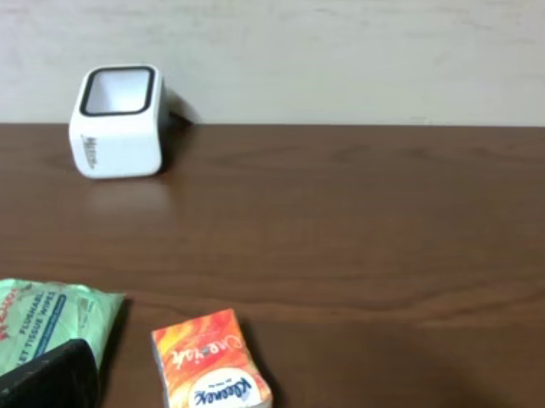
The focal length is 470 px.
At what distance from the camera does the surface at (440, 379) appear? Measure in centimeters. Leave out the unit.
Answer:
26.9
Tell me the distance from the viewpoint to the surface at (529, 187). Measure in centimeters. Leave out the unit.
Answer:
43.8
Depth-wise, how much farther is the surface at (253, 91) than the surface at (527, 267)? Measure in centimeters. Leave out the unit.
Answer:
24.4
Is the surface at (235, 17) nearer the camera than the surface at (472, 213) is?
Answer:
No.
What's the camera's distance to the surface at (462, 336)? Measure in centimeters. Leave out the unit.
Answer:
29.5
